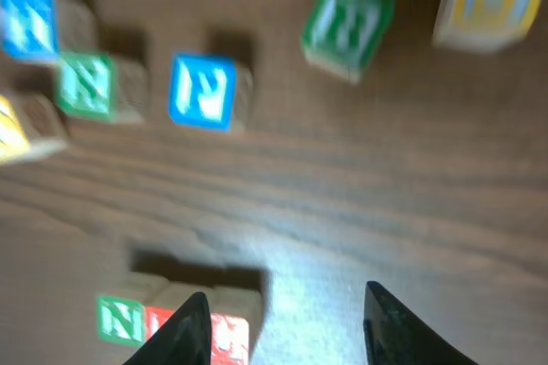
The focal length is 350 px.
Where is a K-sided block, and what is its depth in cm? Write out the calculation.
Position in the image: (210, 94)
Endpoints: (171, 88), (251, 98)
Apparent span = sqrt((251 - 171)^2 + (98 - 88)^2) = 81 px
Physical span: about 4.0 cm
Distance from the camera = focal length * physical span / apparent span = 350 * 4.0 / 81 = 17.3 cm
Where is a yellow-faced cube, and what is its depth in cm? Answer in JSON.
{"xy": [12, 122], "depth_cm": 18.4}
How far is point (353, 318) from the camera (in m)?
0.201
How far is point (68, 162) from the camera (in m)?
0.217
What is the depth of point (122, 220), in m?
0.217
